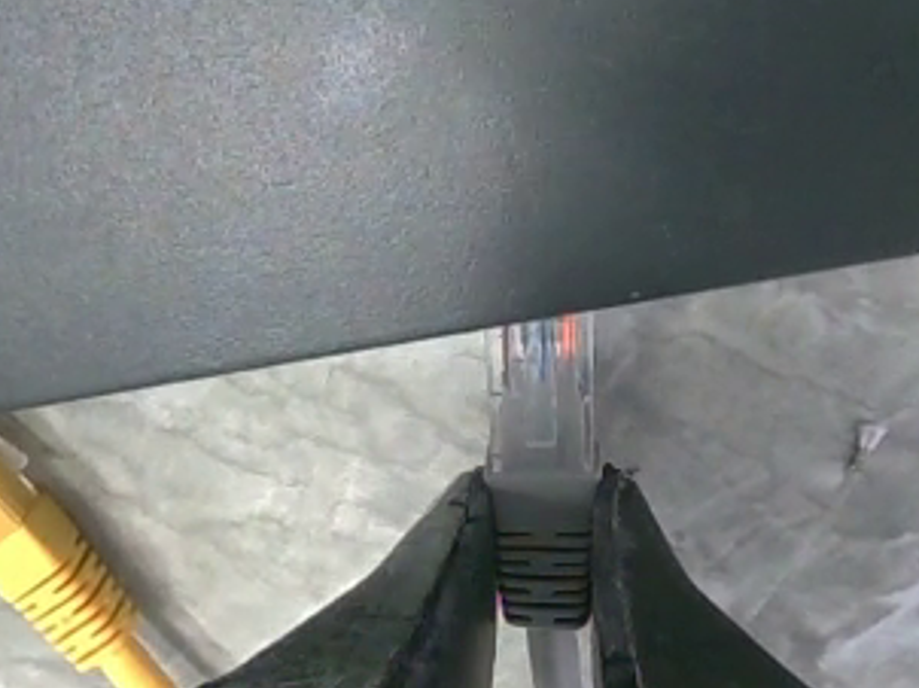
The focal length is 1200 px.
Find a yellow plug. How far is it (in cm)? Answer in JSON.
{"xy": [38, 564], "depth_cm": 15.3}
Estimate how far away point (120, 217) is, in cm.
11.8
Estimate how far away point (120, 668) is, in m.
0.163
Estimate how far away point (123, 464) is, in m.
0.161
